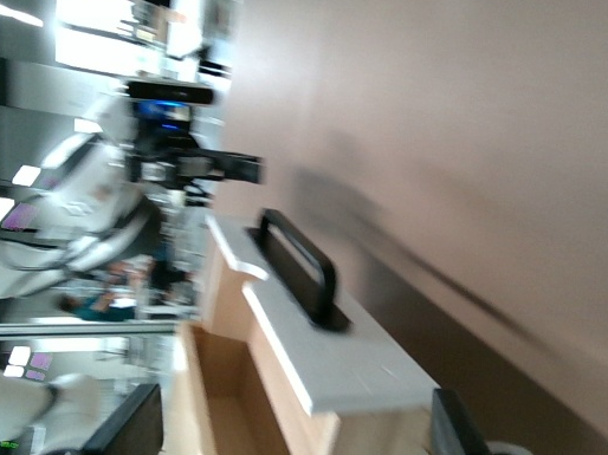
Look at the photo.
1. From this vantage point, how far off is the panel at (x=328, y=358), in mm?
247 mm
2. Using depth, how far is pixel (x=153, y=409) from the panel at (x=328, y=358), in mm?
119 mm
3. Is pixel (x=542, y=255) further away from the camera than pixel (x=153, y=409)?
yes
